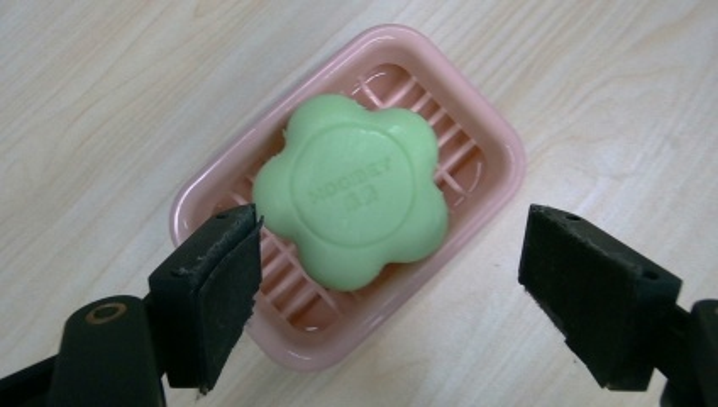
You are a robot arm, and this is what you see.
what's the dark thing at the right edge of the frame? a black gripper finger
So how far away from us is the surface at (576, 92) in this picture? The camera sees the surface at (576, 92) at a depth of 17.3 cm.
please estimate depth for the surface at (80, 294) Looking through the camera, the surface at (80, 294) is about 15.9 cm away.
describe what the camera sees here A green flower-shaped soap sits in a pink slatted dish on a light wood-grain surface, with black gripper fingers on either side.
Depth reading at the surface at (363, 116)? The surface at (363, 116) is at a depth of 11.9 cm.
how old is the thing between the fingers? Can't tell its age from a photo.
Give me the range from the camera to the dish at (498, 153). Relative to the camera, the dish at (498, 153) sits at a depth of 14.1 cm.
